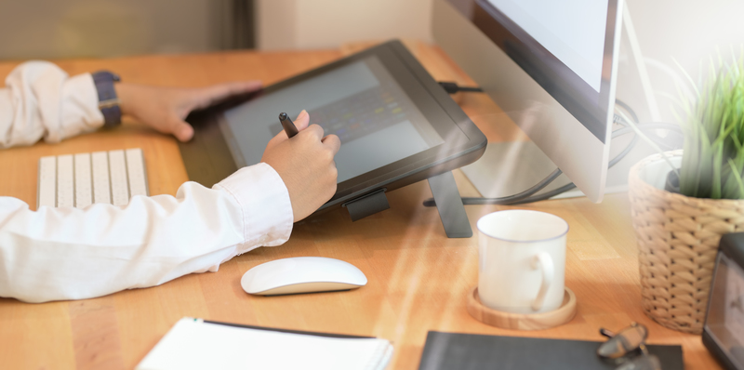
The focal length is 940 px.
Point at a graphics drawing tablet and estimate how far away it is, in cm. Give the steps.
Position in the image: (352, 111)
Endpoints: (179, 144), (469, 119)
Size in pixels = √((469 - 179)² + (144 - 119)²) = 291 px
Real size ≈ 31.6 cm
Distance from the camera = focal length · real size / size in pixels = 940 · 31.6 / 291 = 102.1 cm
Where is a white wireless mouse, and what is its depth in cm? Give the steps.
Position in the image: (301, 276)
Endpoints: (240, 280), (363, 273)
Size in pixels = √((363 - 240)² + (280 - 273)²) = 123 px
Real size ≈ 10.8 cm
Distance from the camera = focal length · real size / size in pixels = 940 · 10.8 / 123 = 82.5 cm
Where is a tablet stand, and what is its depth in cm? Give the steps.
Position in the image: (441, 199)
Endpoints: (341, 204), (464, 207)
Size in pixels = √((464 - 341)² + (207 - 204)²) = 123 px
Real size ≈ 11.9 cm
Distance from the camera = focal length · real size / size in pixels = 940 · 11.9 / 123 = 90.9 cm
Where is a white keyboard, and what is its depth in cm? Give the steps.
Position in the image: (91, 178)
Endpoints: (38, 184), (146, 173)
Size in pixels = √((146 - 38)² + (184 - 173)²) = 109 px
Real size ≈ 11.8 cm
Distance from the camera = focal length · real size / size in pixels = 940 · 11.8 / 109 = 101.8 cm
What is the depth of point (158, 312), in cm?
81.6
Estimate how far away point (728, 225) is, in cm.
73.1
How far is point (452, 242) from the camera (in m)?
0.911
